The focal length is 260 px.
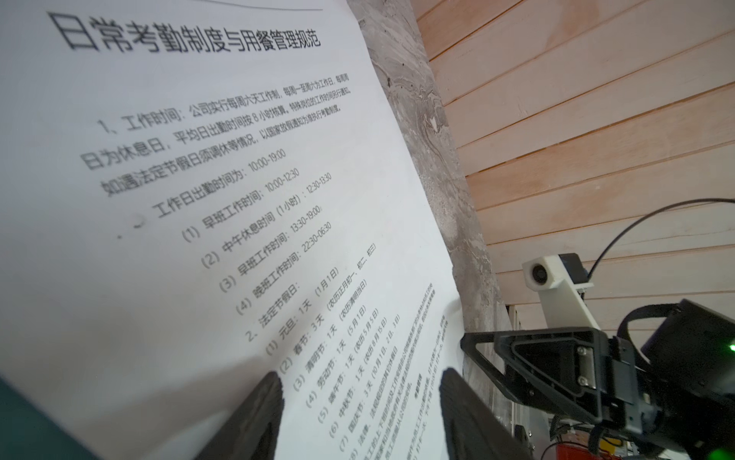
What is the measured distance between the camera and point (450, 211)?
0.310m

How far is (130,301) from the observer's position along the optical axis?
6.9cm

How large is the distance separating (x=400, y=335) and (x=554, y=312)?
19.3cm

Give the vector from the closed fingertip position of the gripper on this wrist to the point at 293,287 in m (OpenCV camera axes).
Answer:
(-0.028, -0.030, 0.018)

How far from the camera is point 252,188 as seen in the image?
10.5 cm

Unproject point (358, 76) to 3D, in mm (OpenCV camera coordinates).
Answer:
(-1, -110, 188)

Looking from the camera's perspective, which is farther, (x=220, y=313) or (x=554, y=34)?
(x=554, y=34)

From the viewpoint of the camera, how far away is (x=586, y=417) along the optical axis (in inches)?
7.28

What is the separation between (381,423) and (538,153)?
43.3cm

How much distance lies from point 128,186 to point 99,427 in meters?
0.057

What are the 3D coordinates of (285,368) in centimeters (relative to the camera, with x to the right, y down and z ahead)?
(-3.0, 4.9, 10.2)

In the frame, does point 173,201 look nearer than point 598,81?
Yes

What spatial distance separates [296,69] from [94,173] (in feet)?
0.341

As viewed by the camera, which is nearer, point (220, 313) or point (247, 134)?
point (220, 313)

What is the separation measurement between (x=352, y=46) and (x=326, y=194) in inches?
4.71

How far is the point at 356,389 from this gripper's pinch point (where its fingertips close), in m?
0.043

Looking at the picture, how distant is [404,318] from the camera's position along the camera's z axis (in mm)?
180

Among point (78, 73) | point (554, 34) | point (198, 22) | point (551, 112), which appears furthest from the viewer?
point (551, 112)

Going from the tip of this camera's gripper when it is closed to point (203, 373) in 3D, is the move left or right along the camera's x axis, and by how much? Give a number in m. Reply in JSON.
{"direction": "left", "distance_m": 0.048}

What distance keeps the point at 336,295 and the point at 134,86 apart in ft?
0.346

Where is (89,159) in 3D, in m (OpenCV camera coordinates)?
(-0.071, -0.019, 0.068)

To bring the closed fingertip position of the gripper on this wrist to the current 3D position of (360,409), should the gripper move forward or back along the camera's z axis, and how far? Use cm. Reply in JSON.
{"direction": "forward", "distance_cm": 3.7}

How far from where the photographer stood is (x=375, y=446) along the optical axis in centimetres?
13.5

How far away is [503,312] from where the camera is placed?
0.449 metres

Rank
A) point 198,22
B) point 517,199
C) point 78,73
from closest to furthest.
point 78,73
point 198,22
point 517,199

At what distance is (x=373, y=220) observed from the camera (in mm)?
171

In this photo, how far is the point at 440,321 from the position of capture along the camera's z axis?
0.744 ft
